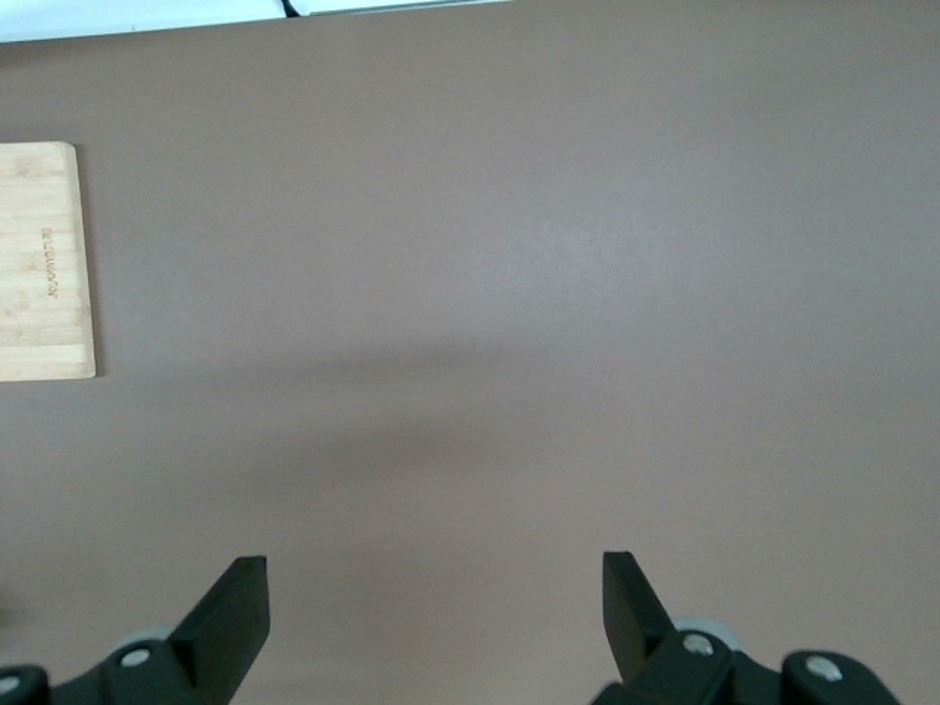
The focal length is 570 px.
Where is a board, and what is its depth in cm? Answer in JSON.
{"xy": [47, 344], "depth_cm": 58.4}
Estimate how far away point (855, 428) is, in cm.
57.6
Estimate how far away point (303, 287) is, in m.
0.582
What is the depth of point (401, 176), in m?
0.569
